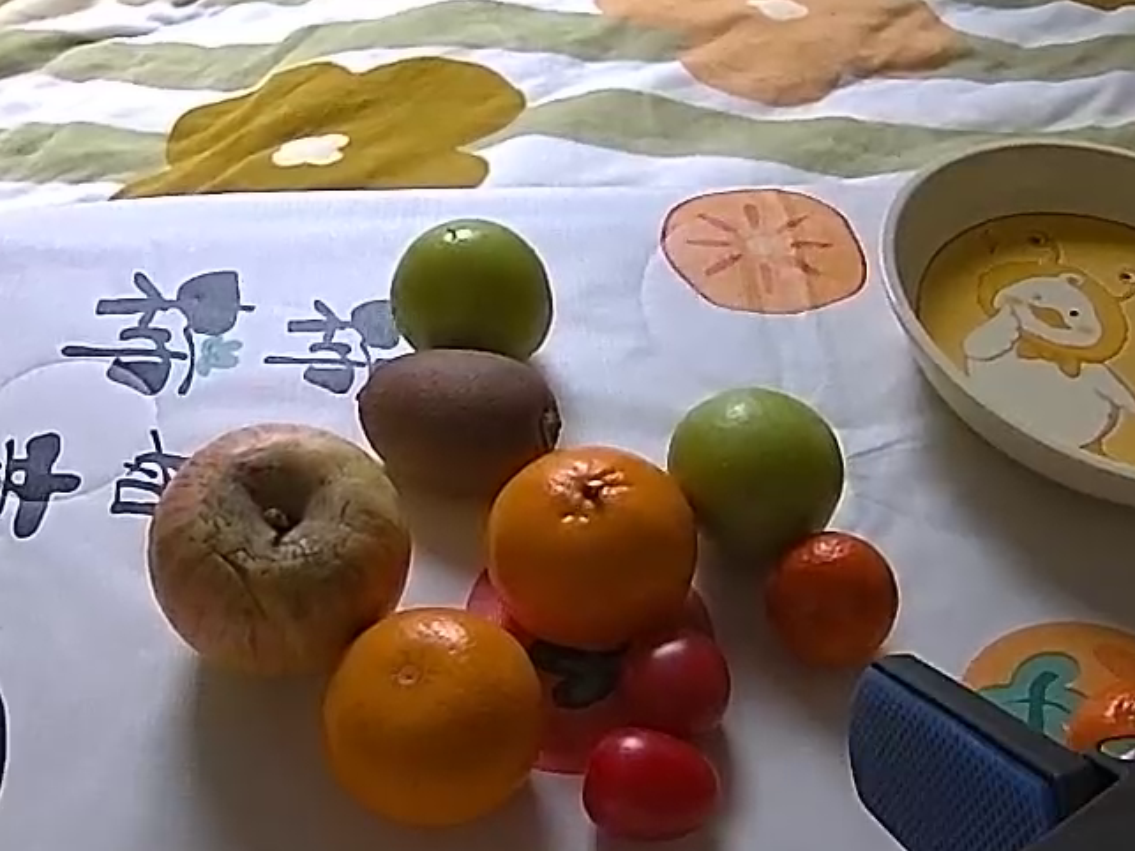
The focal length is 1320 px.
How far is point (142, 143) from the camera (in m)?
0.95
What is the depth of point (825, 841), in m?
0.33
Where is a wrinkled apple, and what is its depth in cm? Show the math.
Location: (278, 549)
Edge pixels: (182, 641), (369, 454)
Span in the image = √((369 − 182)² + (641 − 454)²) = 264 px
Actual span ≈ 7.3 cm
Distance = focal length × actual span / span in the image = 1320 × 7.3 / 264 = 36.5 cm
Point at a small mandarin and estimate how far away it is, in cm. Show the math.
Location: (830, 599)
Edge pixels: (785, 649), (880, 554)
Span in the image = √((880 − 785)² + (649 − 554)²) = 134 px
Actual span ≈ 3.9 cm
Distance = focal length × actual span / span in the image = 1320 × 3.9 / 134 = 38.4 cm
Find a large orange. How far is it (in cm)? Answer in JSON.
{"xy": [433, 714], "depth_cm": 32.2}
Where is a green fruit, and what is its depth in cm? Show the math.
Location: (472, 290)
Edge pixels: (392, 280), (552, 295)
Span in the image = √((552 − 392)² + (295 − 280)²) = 161 px
Actual span ≈ 5.5 cm
Distance = focal length × actual span / span in the image = 1320 × 5.5 / 161 = 45.1 cm
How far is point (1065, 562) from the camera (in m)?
0.39
